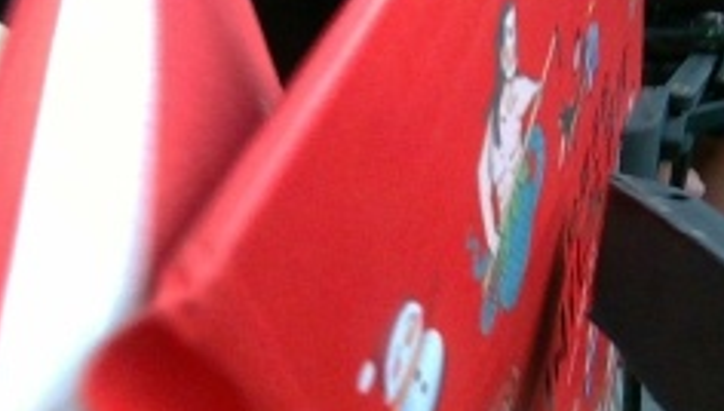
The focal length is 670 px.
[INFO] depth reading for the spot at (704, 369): 9 centimetres
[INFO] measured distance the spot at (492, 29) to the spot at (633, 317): 6 centimetres
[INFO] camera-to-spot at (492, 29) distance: 7 centimetres
